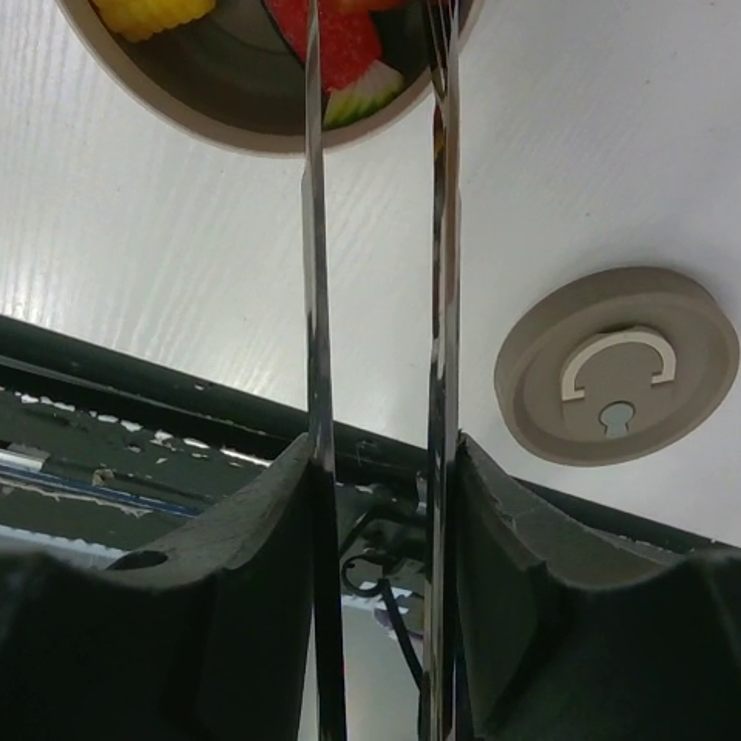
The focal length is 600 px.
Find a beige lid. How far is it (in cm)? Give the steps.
Pixel: (624, 358)
Edge pixels: (502, 411), (727, 321)
Apparent span = sqrt((727 - 502)**2 + (411 - 321)**2) = 242 px
Physical span ~ 11.1 cm
Depth = focal length * physical span / apparent span = 600 * 11.1 / 242 = 27.5 cm
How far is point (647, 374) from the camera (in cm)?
29.2
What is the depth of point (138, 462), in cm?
33.2
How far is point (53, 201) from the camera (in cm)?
23.3
